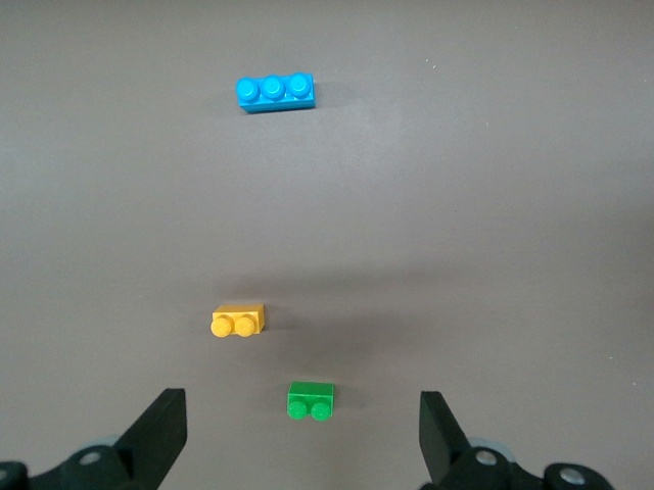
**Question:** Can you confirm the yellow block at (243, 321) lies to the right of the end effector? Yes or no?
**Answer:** No

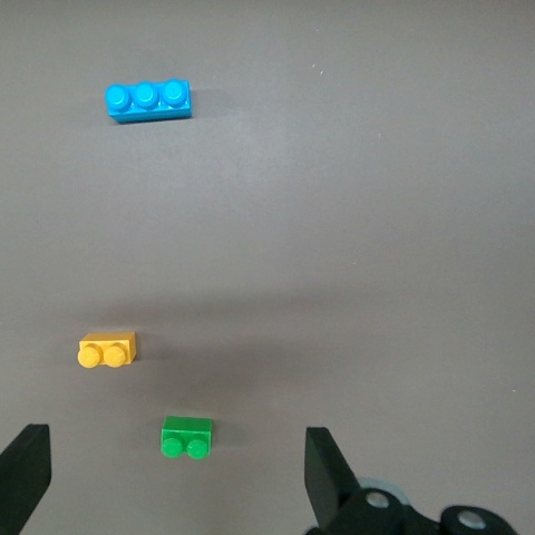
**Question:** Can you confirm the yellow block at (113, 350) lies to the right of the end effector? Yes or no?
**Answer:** No

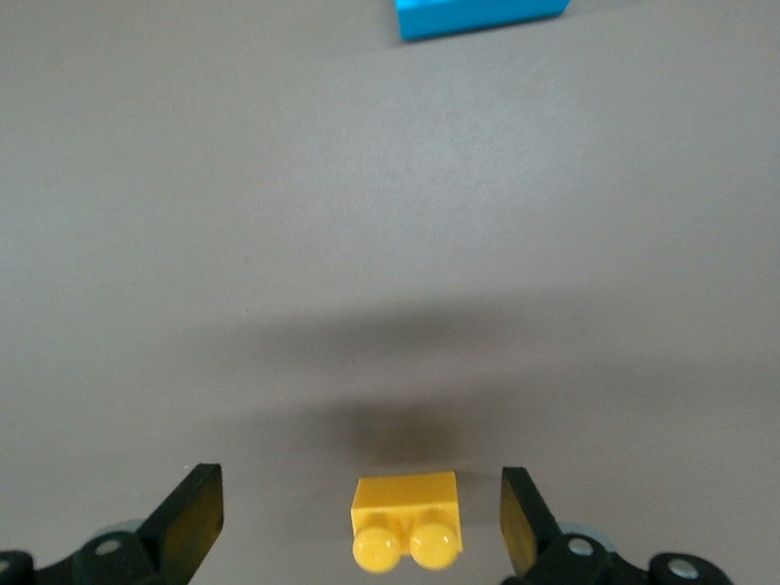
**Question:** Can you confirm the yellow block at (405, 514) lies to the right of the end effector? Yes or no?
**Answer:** Yes

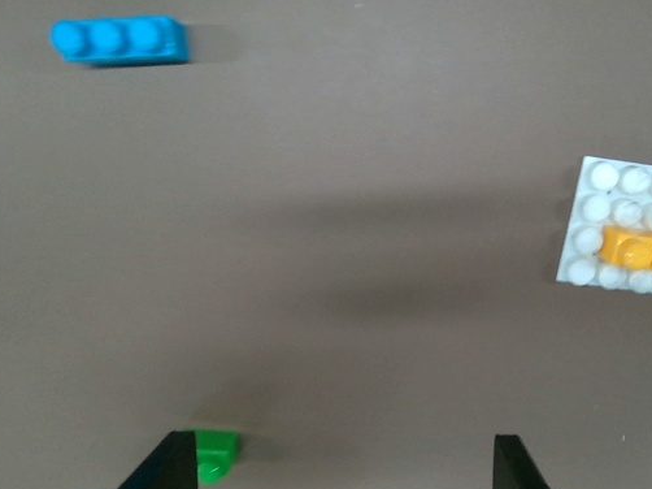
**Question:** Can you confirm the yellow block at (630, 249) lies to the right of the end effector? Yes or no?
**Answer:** Yes

